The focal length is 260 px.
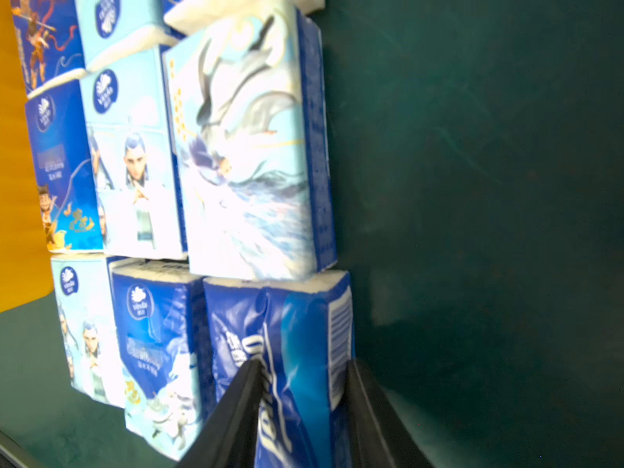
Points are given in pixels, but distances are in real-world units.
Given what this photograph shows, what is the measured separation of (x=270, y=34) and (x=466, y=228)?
7.8cm

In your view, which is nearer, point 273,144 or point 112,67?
point 273,144

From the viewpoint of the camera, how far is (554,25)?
72mm

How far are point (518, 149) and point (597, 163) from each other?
0.02m

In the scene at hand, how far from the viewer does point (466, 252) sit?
86 millimetres

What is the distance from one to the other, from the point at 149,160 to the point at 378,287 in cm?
9.7

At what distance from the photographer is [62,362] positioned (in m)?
0.20

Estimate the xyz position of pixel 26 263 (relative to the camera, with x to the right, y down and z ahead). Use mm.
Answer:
(-184, 18, 155)

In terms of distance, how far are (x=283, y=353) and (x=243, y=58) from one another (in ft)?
0.27

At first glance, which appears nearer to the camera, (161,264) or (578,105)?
(578,105)

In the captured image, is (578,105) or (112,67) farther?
(112,67)

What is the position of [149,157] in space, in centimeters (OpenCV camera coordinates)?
(-6.3, -2.8, 9.6)

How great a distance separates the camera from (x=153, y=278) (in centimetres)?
10.5

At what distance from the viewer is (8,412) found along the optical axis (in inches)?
10.57

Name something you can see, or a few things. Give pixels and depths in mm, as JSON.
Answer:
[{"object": "dark blue packet", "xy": [303, 344], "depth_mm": 77}]

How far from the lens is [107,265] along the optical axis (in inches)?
4.71

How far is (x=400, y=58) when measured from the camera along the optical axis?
0.09 m

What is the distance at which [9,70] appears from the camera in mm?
144
